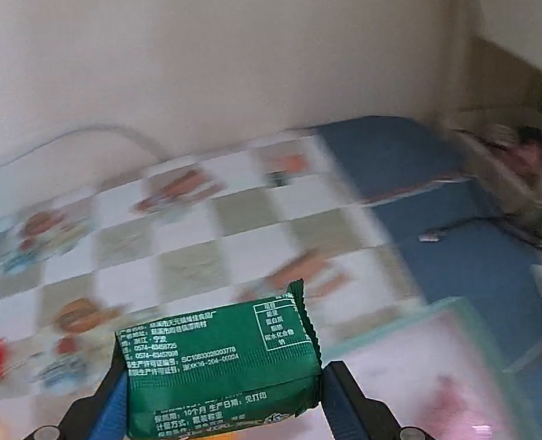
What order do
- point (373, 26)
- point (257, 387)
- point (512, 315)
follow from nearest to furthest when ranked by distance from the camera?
point (257, 387)
point (512, 315)
point (373, 26)

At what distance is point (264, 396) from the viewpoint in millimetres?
101

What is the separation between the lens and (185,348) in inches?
4.18

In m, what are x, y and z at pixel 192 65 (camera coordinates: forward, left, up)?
(0.389, 0.087, 0.187)

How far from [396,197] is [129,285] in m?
0.299

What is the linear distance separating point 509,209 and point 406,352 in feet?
0.838

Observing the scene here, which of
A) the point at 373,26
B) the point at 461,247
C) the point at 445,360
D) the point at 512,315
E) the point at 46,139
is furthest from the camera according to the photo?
the point at 373,26

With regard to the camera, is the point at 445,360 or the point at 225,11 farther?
the point at 225,11

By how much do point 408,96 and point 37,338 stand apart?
0.584m

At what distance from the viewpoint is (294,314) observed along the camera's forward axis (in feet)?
0.412

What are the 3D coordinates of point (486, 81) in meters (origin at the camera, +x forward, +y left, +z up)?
(0.498, -0.373, 0.247)

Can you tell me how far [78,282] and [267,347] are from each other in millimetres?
284

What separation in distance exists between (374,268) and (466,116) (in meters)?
0.371

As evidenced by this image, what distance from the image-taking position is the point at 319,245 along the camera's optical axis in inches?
13.35

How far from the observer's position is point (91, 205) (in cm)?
39.9

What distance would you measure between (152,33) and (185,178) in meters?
0.179

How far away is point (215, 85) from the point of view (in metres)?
0.416

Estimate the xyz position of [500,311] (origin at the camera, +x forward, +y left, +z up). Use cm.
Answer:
(27.9, -22.0, -7.6)

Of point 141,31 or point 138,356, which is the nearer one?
point 138,356

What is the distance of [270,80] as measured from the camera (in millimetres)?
436

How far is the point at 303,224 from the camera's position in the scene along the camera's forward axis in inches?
14.15

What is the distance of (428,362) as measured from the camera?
0.248 metres

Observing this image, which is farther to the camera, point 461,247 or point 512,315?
point 461,247
